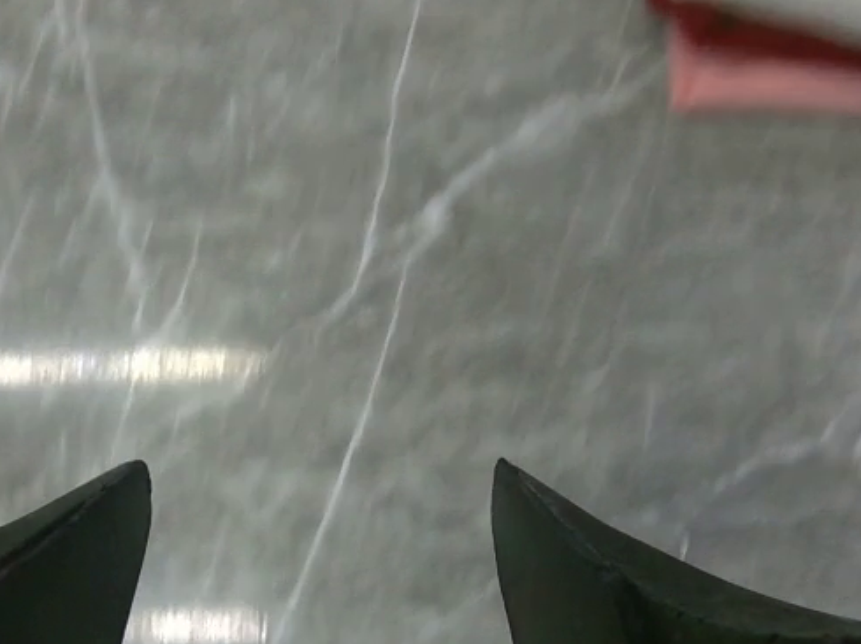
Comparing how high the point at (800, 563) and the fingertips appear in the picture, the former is lower.
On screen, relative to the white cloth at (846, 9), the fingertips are lower.
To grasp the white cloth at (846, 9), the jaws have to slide right.
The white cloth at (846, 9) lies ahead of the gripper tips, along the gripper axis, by 21 cm.
